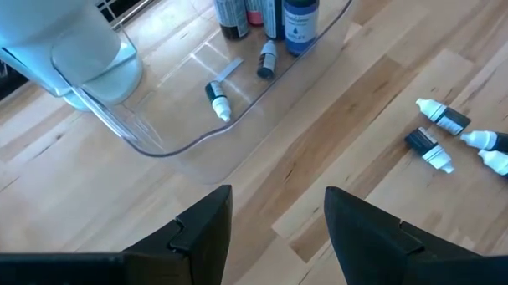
Figure out whether the bottle cap at (479, 139) lies left or right of the hand.

right

How far forward of the tool tip is the bottle cap at (479, 139), along the tool axis, in meters? Round it.

0.14

Quick one: lateral offset from the jaws to the dark food coloring bottle at (420, 140), in meters? Round it. Count right as positive.

0.14

